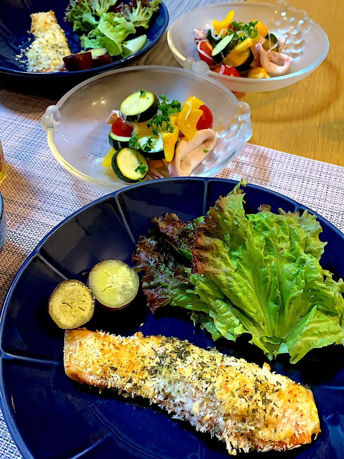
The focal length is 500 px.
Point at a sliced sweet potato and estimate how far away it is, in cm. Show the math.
Position in the image: (114, 283)
Edge pixels: (93, 268), (133, 298)
Size in the image = sqrt((133 - 93)^2 + (298 - 268)^2) = 50 px
Actual size ≈ 3.2 cm
Distance from the camera = focal length * actual size / size in the image = 500 * 3.2 / 50 = 32.0 cm
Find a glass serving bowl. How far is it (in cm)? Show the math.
Position in the image: (109, 93)
Edge pixels: (44, 128), (250, 109)
Size in the image = sqrt((250 - 44)^2 + (128 - 109)^2) = 207 px
Actual size ≈ 17.5 cm
Distance from the camera = focal length * actual size / size in the image = 500 * 17.5 / 207 = 42.3 cm
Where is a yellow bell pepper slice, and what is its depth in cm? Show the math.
Position in the image: (170, 139)
Edge pixels: (166, 162), (175, 114)
Size in the image = sqrt((175 - 166)^2 + (162 - 114)^2) = 49 px
Actual size ≈ 3.6 cm
Distance from the camera = focal length * actual size / size in the image = 500 * 3.6 / 49 = 36.7 cm
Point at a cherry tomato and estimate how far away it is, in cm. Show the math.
Position in the image: (227, 70)
Edge pixels: (214, 68), (239, 73)
Size in the image = sqrt((239 - 214)^2 + (73 - 68)^2) = 25 px
Actual size ≈ 2.4 cm
Distance from the camera = focal length * actual size / size in the image = 500 * 2.4 / 25 = 48.0 cm
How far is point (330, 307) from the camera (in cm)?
29.0
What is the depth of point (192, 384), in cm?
28.4
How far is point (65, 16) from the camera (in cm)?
53.3
